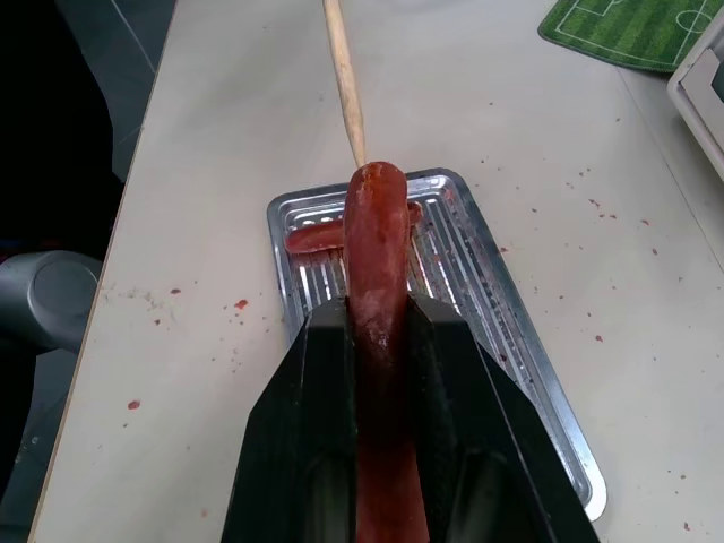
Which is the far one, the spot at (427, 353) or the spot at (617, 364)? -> spot at (617, 364)
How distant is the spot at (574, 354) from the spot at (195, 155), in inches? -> 11.1
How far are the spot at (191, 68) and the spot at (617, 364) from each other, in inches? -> 15.1
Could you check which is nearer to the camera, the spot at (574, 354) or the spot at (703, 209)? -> spot at (574, 354)
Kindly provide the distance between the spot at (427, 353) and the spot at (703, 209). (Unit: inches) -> 12.9
